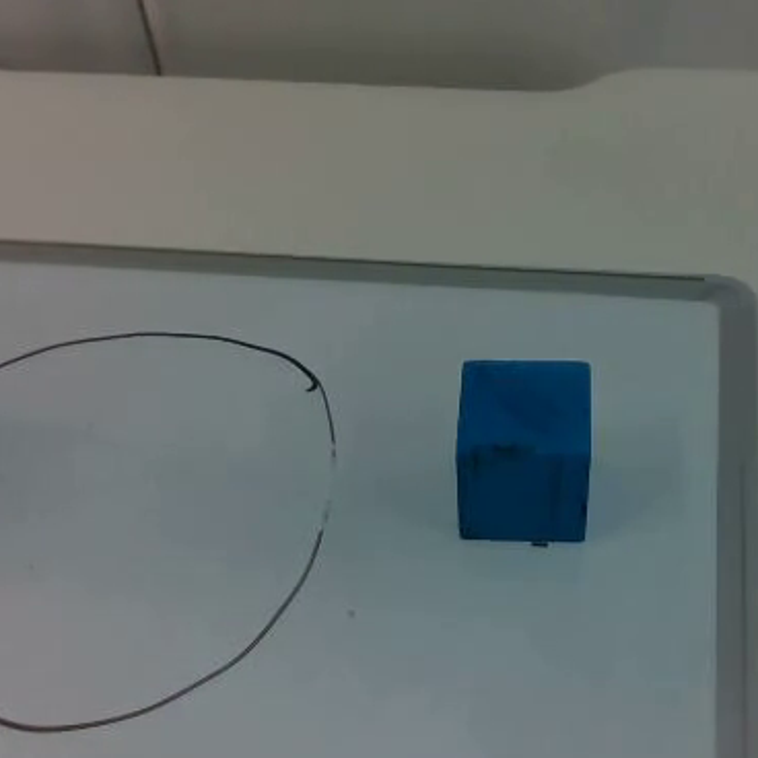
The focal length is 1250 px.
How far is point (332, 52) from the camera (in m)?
0.76
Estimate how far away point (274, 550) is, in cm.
49.2
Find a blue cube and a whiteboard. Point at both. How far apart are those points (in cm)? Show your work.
Blue cube: at (526, 408), depth ≈ 46.6 cm
Whiteboard: at (114, 511), depth ≈ 50.8 cm
Gap across the image ≈ 17.0 cm
Depth gap = 50.8 - 46.6 = 4.2 cm
Straight-line distance = √(gap across the image² + depth gap²) = √(17.0² + 4.2²) = 17.5 cm
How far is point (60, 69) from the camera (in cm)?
79.4
